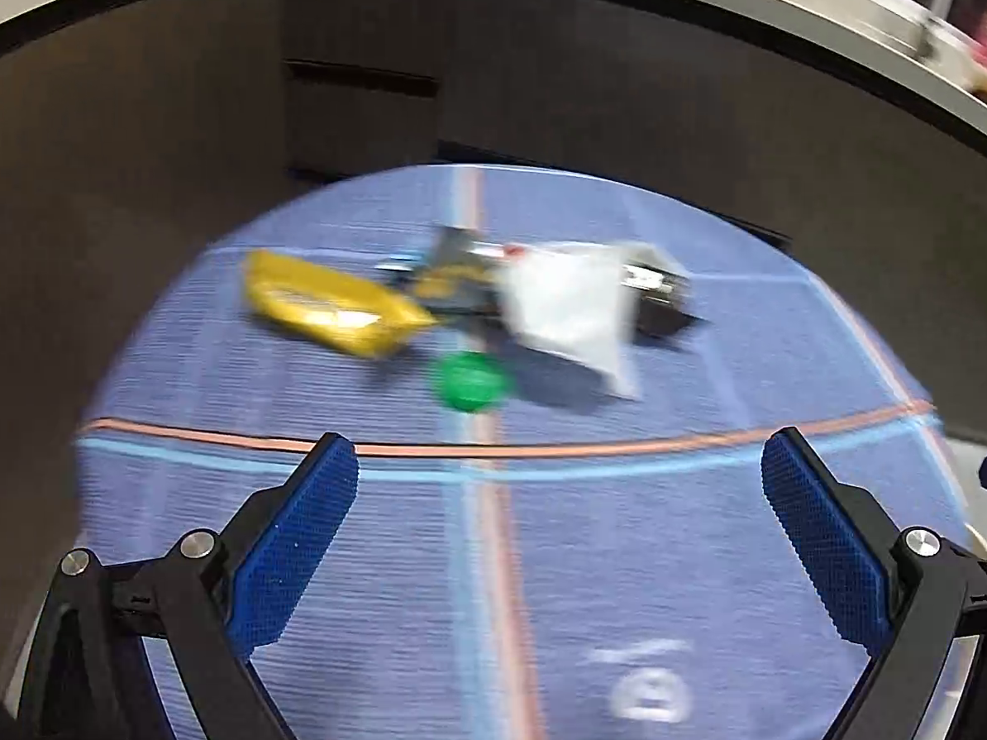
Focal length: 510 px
Operator: If the blue checked cloth seen at (x=660, y=572) is the reference, is the dark wrapper seen at (x=660, y=295) farther from the camera or closer?
A: closer
B: farther
Robot: B
Operator: Compared with the green bottle cap seen at (x=467, y=379), which side is the blue checked cloth seen at (x=660, y=572) on in the image, left or right?
A: right
B: left
Robot: A
Operator: Someone wants to drag the yellow wrapper seen at (x=329, y=312) to the dark wrapper seen at (x=660, y=295). Do they drag it right or left in the picture?
A: right
B: left
Robot: A
